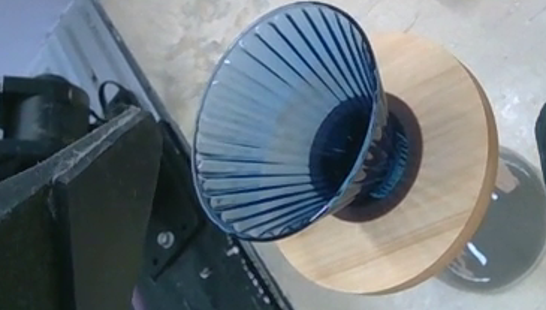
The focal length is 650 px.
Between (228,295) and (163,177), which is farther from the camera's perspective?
(163,177)

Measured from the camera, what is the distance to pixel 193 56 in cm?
62.4

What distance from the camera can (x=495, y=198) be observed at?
1.281 feet

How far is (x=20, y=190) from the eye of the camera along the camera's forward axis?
0.104 m

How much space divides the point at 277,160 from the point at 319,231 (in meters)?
0.037

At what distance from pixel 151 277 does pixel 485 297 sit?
0.292 m

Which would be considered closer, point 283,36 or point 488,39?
point 283,36

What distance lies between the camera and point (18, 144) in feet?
1.615

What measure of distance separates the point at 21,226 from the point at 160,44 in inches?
23.07

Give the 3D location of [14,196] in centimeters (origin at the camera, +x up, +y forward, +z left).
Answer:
(-0.6, 10.1, 3.7)

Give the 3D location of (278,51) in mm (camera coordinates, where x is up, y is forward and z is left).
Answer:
(45, 283, -3)

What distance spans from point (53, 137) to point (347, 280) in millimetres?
302

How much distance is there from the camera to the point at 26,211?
0.097m

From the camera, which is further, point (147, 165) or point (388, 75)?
point (388, 75)

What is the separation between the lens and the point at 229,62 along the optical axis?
0.284m

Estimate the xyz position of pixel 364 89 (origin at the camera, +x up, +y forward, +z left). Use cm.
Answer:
(2.8, 27.6, -4.0)

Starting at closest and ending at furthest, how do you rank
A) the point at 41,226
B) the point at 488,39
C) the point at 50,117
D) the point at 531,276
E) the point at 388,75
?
1. the point at 41,226
2. the point at 388,75
3. the point at 531,276
4. the point at 488,39
5. the point at 50,117

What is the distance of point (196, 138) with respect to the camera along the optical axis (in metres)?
0.282

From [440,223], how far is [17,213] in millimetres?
195

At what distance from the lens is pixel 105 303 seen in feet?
0.401

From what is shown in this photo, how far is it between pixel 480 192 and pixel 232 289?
0.295m

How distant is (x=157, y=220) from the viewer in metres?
0.578

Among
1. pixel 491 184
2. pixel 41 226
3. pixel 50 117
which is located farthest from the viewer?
pixel 50 117
